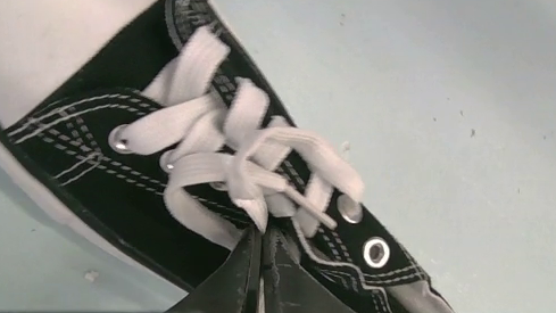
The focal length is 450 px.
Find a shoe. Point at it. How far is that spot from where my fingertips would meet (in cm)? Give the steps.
Where the fingertips would meet: at (261, 239), depth ≈ 14.9 cm
Shoe: at (94, 72), depth ≈ 12.7 cm
Ahead = object depth − fingertip depth = 12.7 − 14.9 = -2.2 cm
Right of the fingertips ≈ -4.7 cm
Down from the fingertips ≈ -5.0 cm
Distance = √(ahead² + right² + down²) = √((-2.2)² + (-4.7)² + (-5.0)²) = 7.2 cm
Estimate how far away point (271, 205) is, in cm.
13.7
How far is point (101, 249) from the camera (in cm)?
17.2
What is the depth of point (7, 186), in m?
0.157
